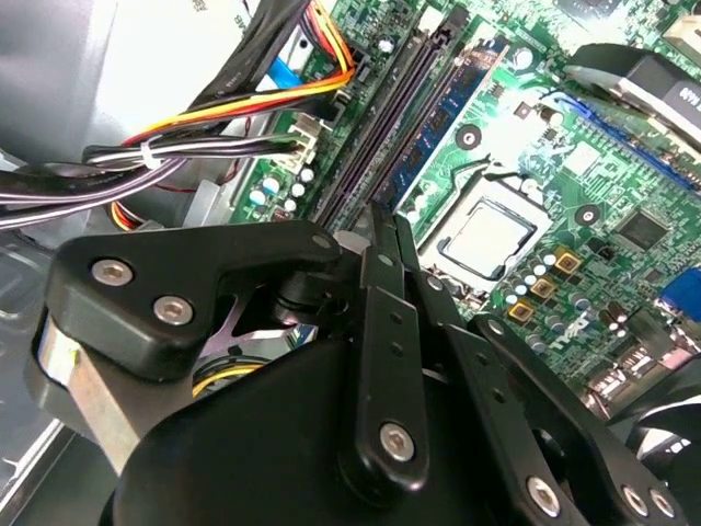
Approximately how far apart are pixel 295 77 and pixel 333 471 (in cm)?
13.6

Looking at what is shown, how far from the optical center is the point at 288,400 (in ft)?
0.236

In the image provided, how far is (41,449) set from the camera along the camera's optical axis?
0.169 m

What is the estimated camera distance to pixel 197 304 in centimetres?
7.8

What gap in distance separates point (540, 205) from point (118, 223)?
0.200m

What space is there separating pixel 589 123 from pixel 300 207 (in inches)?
5.48

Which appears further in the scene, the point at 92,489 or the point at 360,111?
the point at 92,489

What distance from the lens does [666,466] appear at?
0.192 metres

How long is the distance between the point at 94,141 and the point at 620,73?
0.239 metres

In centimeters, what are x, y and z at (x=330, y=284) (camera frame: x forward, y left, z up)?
(11.4, 0.5, -0.7)

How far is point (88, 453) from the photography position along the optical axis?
0.737ft

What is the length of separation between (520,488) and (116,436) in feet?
0.209

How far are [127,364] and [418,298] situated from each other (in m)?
0.076

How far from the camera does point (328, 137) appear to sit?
0.200 meters

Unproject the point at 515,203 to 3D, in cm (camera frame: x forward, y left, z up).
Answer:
(21.2, -8.1, 2.7)

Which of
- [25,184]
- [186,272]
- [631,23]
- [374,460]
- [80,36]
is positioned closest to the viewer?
[374,460]

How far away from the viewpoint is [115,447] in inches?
2.71

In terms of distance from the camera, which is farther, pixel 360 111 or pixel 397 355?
pixel 360 111

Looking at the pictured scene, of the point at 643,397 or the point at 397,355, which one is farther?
the point at 643,397

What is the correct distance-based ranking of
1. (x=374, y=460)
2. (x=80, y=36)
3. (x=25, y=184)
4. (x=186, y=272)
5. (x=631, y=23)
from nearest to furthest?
(x=374, y=460), (x=186, y=272), (x=25, y=184), (x=631, y=23), (x=80, y=36)

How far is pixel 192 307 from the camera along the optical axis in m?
0.077

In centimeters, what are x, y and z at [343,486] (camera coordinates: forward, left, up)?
(6.2, 0.1, -3.3)

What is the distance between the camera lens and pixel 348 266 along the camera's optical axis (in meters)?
0.126
